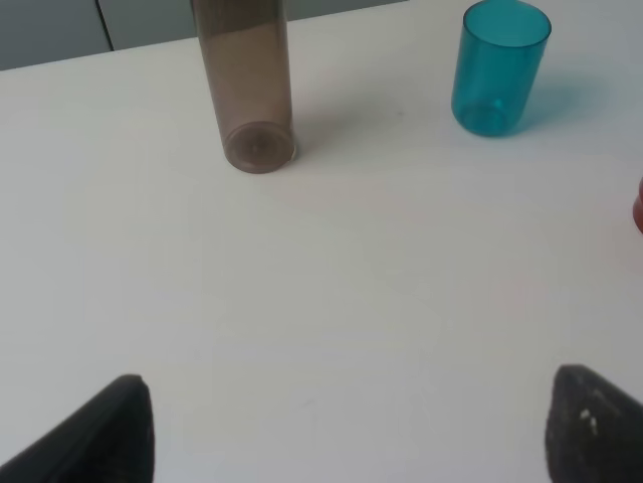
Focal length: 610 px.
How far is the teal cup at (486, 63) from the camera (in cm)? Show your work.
Physical size ≈ 6.4 cm
Opposite edges: (458, 54), (533, 79)
Size in pixels = sqrt((533 - 458)^2 + (79 - 54)^2) = 79 px
Distance = focal length * physical size / size in pixels = 610 * 6.4 / 79 = 49.4 cm
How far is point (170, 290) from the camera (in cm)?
43.8
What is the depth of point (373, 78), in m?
0.597
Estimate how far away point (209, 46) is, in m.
0.422
